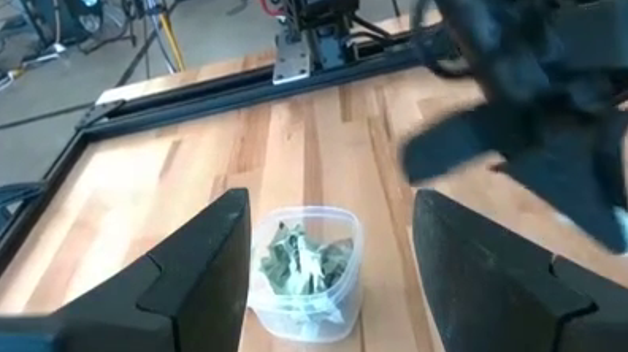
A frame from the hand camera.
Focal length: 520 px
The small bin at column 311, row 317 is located 239 mm from the end effector's fingertips.
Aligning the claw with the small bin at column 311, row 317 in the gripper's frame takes 5 mm to the right and 171 mm down.
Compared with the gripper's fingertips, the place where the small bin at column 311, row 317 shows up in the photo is lower.
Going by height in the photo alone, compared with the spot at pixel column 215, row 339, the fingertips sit higher.
